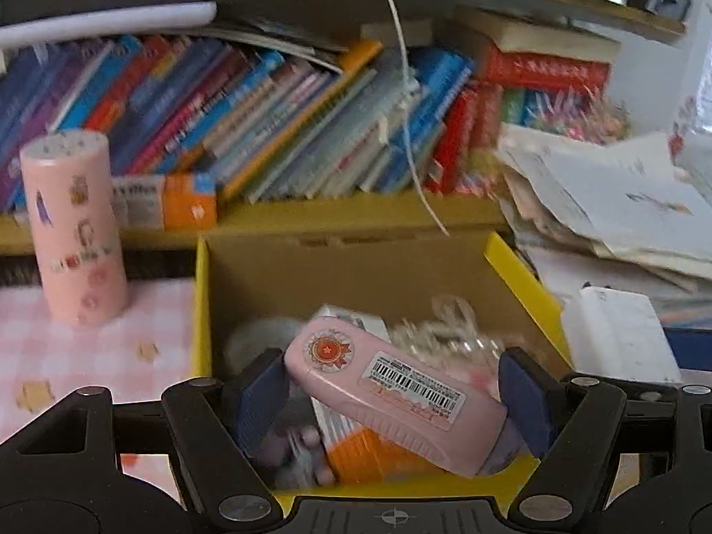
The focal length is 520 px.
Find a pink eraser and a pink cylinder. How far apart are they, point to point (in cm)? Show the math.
Pink eraser: at (348, 368), depth ≈ 13.8 cm
Pink cylinder: at (65, 170), depth ≈ 33.8 cm
Offset in the image plane ≈ 26.0 cm
Depth offset = 33.8 − 13.8 = 20.0 cm
Straight-line distance = √(offset in the image plane² + depth offset²) = √(26.0² + 20.0²) = 32.8 cm
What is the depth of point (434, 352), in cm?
35.1
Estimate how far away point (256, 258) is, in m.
0.37
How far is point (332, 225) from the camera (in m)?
0.56
